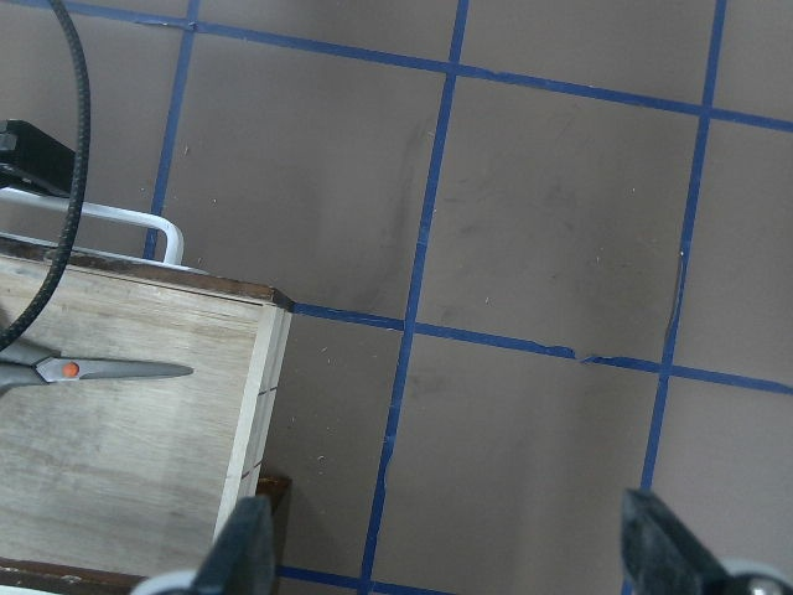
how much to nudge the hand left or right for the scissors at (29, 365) Left 26.9 centimetres.
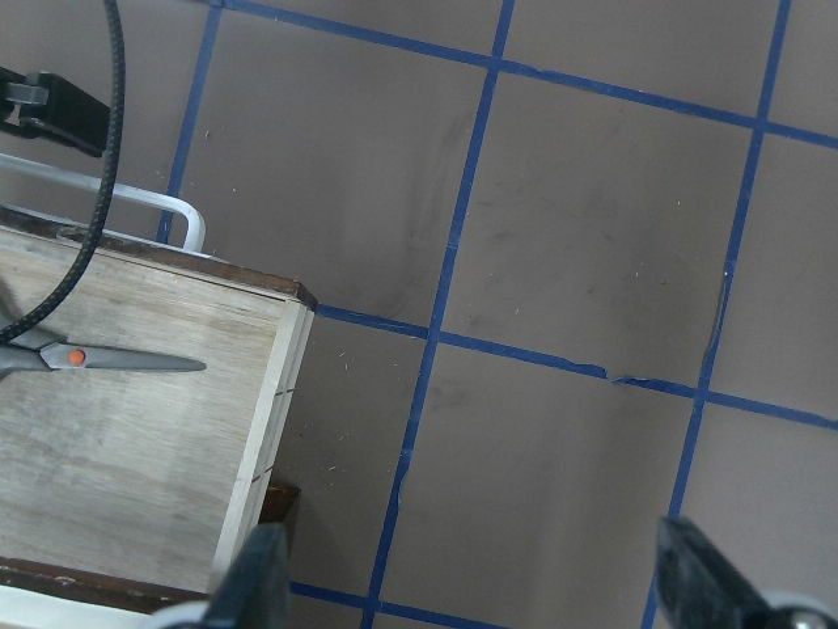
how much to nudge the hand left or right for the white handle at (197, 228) Left 15.4 centimetres.
